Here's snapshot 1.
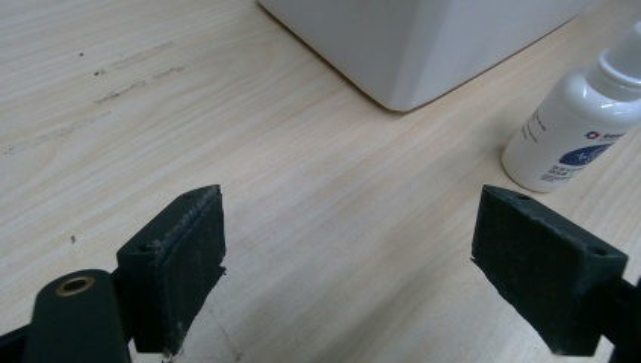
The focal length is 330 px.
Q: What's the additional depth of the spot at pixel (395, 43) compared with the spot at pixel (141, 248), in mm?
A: About 87 mm
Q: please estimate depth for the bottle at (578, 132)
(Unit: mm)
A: About 124 mm
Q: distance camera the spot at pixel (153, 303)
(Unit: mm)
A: About 64 mm
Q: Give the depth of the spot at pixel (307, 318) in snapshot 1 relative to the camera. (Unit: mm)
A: About 122 mm
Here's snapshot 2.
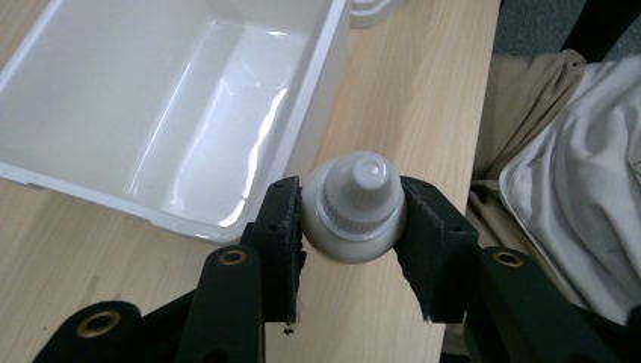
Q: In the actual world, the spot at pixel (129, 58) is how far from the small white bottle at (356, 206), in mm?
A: About 280 mm
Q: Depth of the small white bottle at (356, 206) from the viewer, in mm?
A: About 81 mm
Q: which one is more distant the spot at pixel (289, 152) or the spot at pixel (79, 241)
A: The spot at pixel (79, 241)
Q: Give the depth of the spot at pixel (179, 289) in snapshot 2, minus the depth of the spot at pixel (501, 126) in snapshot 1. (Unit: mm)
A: 91 mm
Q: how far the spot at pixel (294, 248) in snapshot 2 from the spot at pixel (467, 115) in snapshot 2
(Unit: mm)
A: About 285 mm
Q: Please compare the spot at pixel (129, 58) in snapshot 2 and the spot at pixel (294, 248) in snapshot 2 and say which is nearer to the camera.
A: The spot at pixel (294, 248) in snapshot 2
